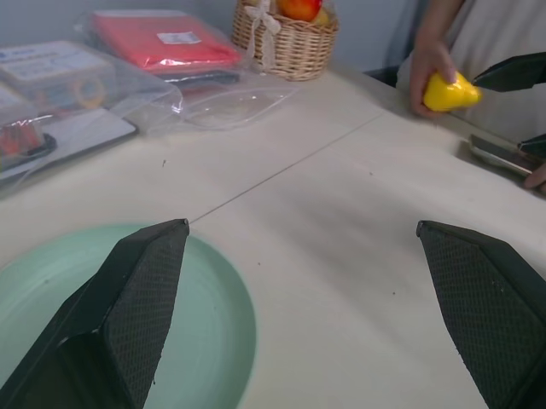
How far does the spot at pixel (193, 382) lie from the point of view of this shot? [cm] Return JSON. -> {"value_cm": 21.2}
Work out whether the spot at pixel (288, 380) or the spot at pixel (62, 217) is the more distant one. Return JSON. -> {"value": "spot at pixel (62, 217)"}
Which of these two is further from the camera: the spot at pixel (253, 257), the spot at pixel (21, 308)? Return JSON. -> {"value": "spot at pixel (253, 257)"}
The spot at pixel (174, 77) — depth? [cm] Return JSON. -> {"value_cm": 44.6}
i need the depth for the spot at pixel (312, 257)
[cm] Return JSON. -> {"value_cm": 31.4}
